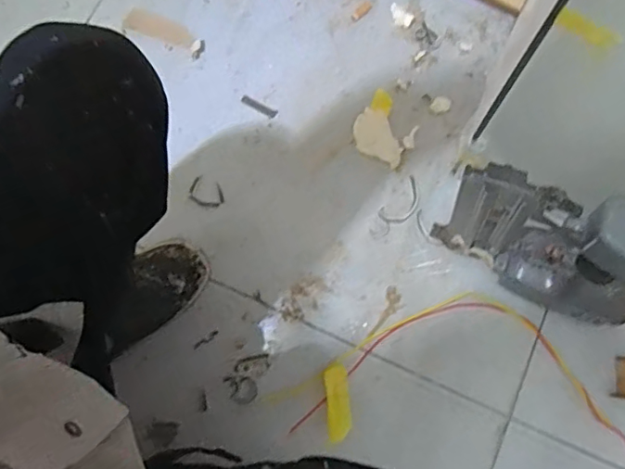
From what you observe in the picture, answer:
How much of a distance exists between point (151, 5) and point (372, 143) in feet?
1.325

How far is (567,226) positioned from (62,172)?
1.454 ft

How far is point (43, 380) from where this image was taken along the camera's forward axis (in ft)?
1.032

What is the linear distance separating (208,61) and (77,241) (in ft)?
1.383

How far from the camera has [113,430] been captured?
361 millimetres

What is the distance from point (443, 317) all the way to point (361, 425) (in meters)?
0.172

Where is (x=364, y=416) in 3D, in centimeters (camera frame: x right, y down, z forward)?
(6.7, 22.8, 68.5)

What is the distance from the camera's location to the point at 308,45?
785 millimetres

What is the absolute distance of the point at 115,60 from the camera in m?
0.385

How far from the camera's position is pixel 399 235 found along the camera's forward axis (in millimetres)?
729

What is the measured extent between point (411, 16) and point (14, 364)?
69.2 centimetres

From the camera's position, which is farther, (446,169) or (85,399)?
(446,169)

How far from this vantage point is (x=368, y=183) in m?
0.746

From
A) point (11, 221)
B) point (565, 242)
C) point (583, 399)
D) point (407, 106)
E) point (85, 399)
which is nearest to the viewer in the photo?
point (85, 399)

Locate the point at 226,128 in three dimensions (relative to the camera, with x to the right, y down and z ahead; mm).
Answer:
(-123, -154, 771)

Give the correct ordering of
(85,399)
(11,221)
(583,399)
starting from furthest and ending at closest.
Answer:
(583,399), (11,221), (85,399)

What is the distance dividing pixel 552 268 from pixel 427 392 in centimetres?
22.3

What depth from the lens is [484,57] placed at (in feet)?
2.463

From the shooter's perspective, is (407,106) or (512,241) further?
(407,106)

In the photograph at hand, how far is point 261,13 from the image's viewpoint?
803 millimetres

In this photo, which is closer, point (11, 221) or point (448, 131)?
point (11, 221)

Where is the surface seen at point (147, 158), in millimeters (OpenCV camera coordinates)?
(-133, -61, 437)

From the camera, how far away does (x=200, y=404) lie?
696 millimetres
